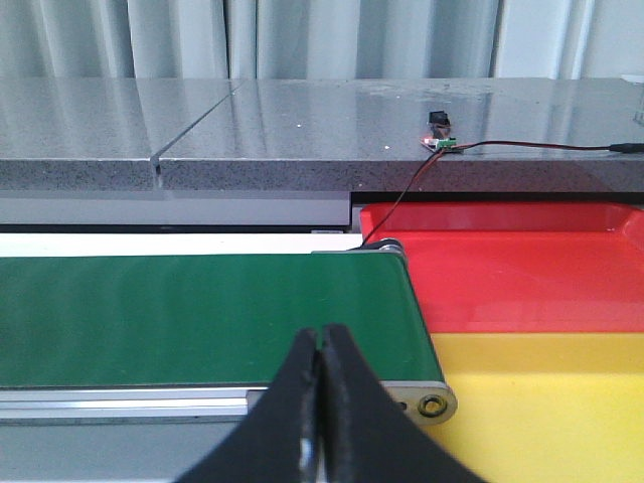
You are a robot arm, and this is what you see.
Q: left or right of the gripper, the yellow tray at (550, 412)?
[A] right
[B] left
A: A
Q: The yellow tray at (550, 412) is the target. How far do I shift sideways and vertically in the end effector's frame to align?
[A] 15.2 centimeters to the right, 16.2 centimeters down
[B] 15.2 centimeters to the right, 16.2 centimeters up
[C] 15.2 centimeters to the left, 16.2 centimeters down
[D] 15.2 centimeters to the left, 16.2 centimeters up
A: A
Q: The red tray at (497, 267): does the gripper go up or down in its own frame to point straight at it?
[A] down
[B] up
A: A
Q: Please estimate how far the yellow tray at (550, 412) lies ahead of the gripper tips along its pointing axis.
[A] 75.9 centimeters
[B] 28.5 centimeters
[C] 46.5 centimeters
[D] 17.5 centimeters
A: D
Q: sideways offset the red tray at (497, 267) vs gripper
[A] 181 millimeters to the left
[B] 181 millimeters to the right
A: B
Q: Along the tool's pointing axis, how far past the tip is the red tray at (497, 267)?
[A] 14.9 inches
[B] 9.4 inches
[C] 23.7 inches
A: A
